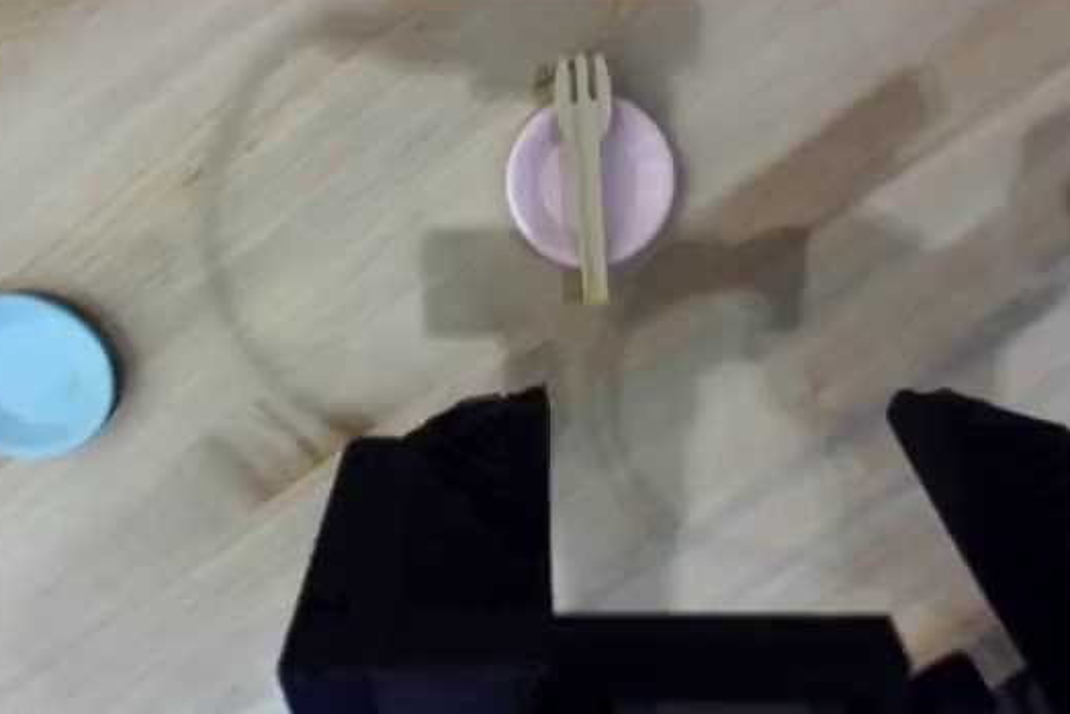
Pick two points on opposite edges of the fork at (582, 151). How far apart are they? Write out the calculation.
Physical size ≈ 10.5 cm
Edges: (582, 52), (582, 281)
Size in pixels = 281 − 52 = 229 px
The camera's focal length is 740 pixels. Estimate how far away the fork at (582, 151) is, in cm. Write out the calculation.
Depth = focal length × physical size / size in pixels = 740 × 10.5 / 229 = 33.9 cm
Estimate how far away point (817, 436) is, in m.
0.405
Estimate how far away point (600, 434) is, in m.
0.392
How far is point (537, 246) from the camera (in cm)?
35.5
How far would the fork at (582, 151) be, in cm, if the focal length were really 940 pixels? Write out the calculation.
Depth = focal length × physical size / size in pixels = 940 × 10.5 / 229 = 43.1 cm
